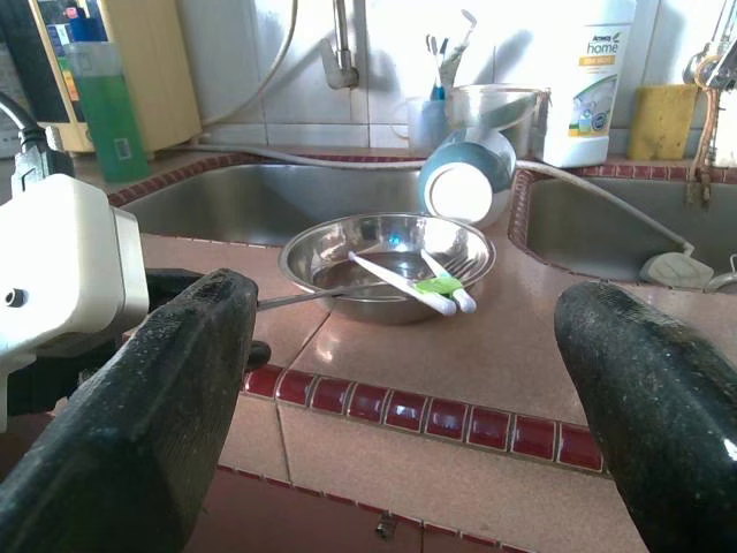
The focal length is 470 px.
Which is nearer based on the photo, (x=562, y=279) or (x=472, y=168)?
(x=562, y=279)

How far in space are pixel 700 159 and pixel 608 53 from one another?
0.566 feet

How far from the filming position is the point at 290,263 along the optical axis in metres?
0.32

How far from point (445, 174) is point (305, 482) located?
24.9 centimetres

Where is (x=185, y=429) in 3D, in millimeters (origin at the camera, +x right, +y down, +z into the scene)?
(-25, 21, 64)

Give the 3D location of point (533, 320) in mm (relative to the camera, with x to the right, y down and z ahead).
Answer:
(99, 29, 280)

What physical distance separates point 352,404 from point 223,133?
718 millimetres

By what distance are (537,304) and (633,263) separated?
39.0cm

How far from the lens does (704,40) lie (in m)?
0.56

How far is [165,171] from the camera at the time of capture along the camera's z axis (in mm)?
668

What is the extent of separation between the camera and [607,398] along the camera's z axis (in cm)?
8.0

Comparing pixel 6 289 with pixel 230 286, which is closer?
pixel 230 286

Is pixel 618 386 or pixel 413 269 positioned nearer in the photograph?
pixel 618 386

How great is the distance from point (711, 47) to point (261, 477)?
658 mm

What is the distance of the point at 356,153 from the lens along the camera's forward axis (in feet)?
2.33

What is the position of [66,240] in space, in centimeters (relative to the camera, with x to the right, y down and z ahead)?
(-8.0, -0.9, 12.1)

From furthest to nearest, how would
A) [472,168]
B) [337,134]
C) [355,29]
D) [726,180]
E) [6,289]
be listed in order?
[337,134] > [355,29] > [726,180] > [472,168] > [6,289]

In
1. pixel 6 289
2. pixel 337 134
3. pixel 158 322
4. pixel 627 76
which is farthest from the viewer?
pixel 337 134

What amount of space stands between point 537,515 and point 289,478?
136 mm

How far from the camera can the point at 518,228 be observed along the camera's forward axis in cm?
42.2

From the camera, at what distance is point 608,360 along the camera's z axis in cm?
7.9

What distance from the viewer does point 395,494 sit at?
0.794ft

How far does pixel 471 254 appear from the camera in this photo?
31.3 centimetres
